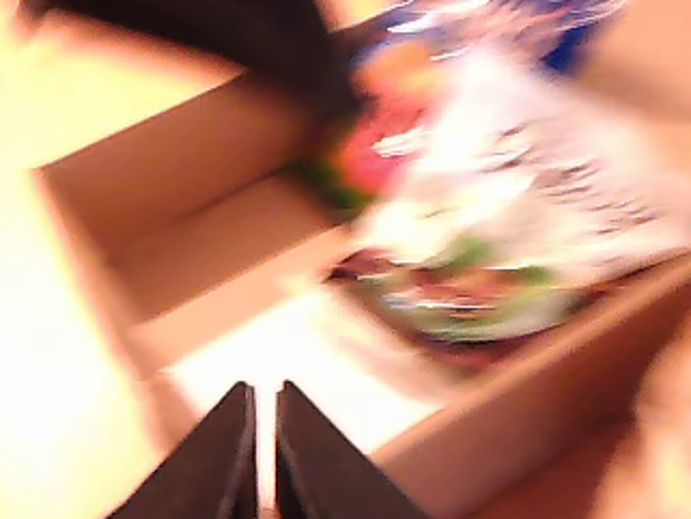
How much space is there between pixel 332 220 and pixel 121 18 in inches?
10.20

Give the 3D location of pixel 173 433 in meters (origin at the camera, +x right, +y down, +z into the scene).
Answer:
(-0.066, 0.067, 0.375)

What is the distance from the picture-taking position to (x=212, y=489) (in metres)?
0.10

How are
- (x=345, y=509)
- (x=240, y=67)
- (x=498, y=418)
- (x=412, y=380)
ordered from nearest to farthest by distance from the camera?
1. (x=345, y=509)
2. (x=240, y=67)
3. (x=498, y=418)
4. (x=412, y=380)

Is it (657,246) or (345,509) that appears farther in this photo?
(657,246)

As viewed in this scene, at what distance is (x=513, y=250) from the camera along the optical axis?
1.270 ft

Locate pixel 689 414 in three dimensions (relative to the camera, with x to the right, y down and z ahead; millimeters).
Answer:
(81, 36, 244)

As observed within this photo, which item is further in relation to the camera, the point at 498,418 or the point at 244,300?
the point at 244,300

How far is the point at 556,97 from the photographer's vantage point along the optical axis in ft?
1.27

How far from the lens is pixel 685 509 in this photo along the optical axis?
22.9 centimetres

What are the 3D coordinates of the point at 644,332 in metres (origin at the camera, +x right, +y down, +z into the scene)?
(0.106, 0.026, 0.362)

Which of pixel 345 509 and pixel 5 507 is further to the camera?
pixel 5 507

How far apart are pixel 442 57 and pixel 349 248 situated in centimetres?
9.5

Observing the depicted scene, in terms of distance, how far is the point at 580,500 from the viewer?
367mm

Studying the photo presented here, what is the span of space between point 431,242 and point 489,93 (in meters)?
0.06

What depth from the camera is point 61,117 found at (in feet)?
1.78

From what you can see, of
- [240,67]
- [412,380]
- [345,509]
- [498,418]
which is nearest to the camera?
[345,509]

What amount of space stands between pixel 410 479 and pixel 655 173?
0.484 ft

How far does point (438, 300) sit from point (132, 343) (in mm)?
121

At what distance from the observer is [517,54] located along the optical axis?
0.42 meters

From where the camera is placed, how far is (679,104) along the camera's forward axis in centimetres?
41.6

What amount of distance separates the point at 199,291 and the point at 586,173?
0.573 feet

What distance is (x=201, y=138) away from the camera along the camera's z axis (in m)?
0.45
